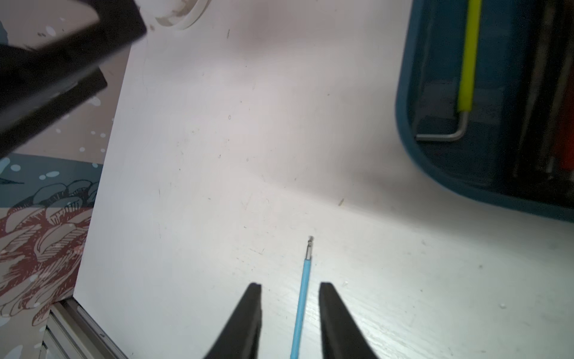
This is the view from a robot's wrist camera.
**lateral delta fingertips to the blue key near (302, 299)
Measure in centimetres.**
right: 1.4 centimetres

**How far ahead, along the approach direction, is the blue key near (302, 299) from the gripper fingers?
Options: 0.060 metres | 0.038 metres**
0.060 metres

